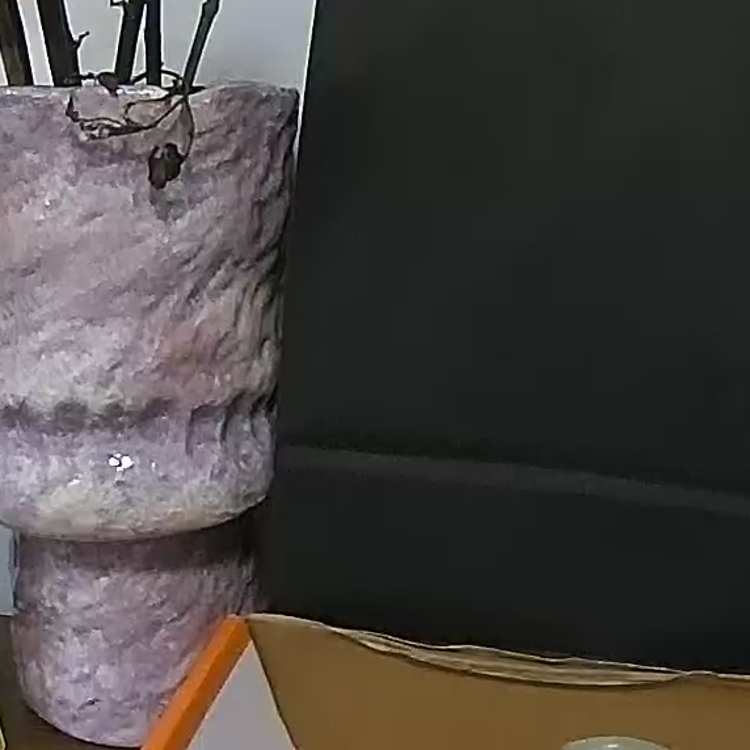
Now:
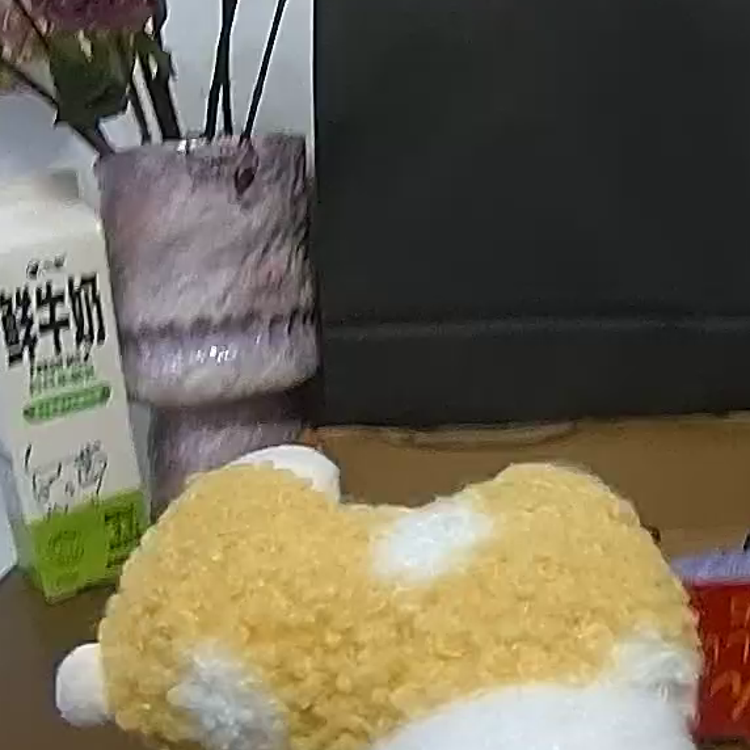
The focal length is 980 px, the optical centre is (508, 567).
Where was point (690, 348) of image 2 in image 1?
out of view
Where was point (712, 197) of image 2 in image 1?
out of view
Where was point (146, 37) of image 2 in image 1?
out of view
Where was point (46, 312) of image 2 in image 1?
out of view
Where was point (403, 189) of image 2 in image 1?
[447, 220]
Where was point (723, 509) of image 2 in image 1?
out of view
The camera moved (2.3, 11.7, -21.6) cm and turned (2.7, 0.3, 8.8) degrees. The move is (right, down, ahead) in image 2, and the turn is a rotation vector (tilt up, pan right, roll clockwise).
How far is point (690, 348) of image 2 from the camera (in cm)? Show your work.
Same point in image 1: out of view, so can't triangulate
Depth by eye ≈ 52.1 cm
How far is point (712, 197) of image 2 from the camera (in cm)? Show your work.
Same point in image 1: out of view, so can't triangulate
Depth by eye ≈ 49.0 cm
